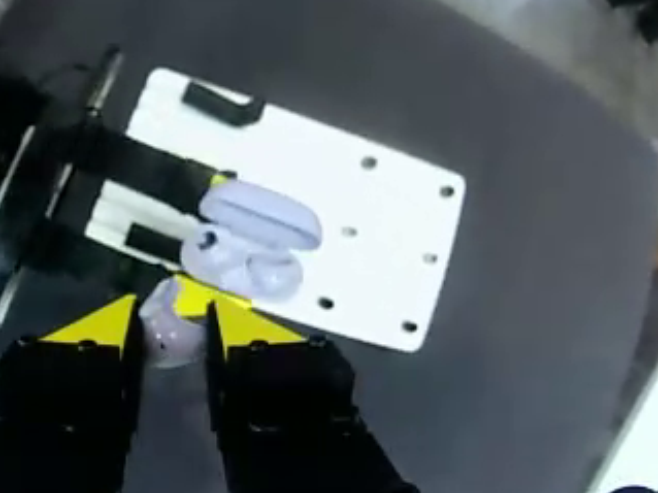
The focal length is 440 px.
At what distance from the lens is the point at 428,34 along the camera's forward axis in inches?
15.45

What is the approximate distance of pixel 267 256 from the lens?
6.53 inches

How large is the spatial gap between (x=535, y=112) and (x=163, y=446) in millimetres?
476

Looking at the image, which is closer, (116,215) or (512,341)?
(116,215)

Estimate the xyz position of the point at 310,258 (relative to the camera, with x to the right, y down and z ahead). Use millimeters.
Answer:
(-15, 10, 350)

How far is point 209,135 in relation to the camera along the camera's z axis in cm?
32.8

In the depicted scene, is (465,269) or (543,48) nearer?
(465,269)

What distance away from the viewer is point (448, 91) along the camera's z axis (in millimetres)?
395

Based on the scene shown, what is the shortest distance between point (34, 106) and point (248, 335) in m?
0.12

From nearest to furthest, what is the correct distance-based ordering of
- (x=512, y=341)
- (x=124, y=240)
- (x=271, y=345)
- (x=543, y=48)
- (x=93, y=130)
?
(x=271, y=345), (x=93, y=130), (x=124, y=240), (x=512, y=341), (x=543, y=48)

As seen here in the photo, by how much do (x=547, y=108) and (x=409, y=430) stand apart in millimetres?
351

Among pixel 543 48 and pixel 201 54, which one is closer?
pixel 201 54

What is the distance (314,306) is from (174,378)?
125 mm

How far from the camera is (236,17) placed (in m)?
0.34

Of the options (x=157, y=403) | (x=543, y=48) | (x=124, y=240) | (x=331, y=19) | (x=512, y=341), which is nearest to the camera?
(x=124, y=240)

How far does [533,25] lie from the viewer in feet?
4.28

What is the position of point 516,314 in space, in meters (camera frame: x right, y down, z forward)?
(0.193, 0.076, 0.412)

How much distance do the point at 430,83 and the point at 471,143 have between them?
0.226 ft

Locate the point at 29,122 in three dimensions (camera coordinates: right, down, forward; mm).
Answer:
(-112, -44, 132)

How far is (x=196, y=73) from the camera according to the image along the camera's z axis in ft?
1.09

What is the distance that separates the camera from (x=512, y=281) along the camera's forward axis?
0.41 m

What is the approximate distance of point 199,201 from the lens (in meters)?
0.16

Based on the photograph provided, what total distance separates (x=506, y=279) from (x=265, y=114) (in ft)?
0.92
